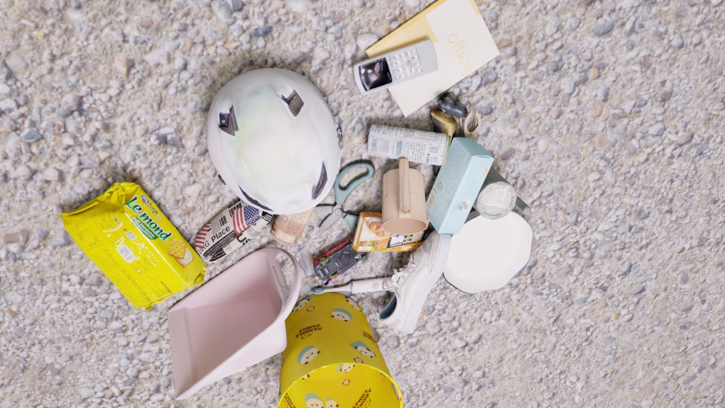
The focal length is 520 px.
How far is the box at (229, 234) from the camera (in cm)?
97.8
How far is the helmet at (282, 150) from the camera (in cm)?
85.5
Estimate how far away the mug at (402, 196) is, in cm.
95.6
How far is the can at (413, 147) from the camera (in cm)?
94.3
